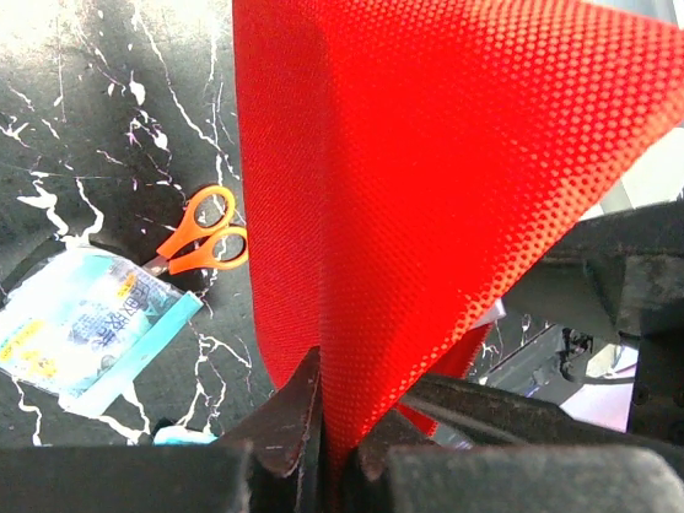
From the image, the width of the teal-edged packet is estimated at 7 centimetres.
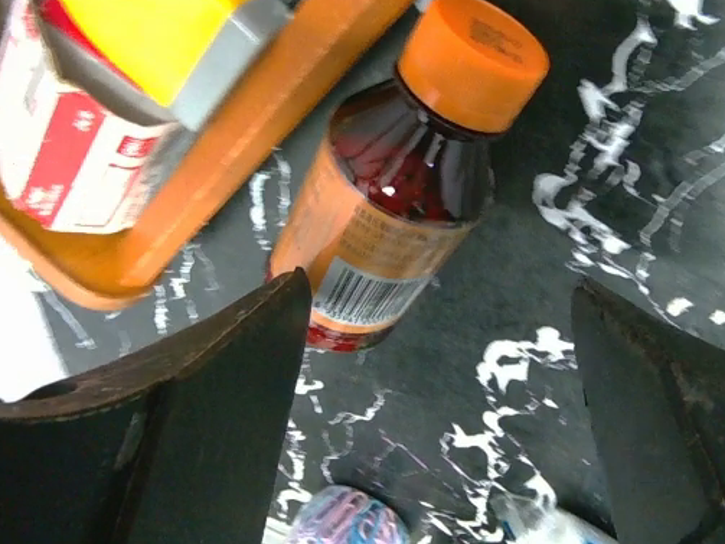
From the image, the width of the orange cap is estimated at 3 centimetres.
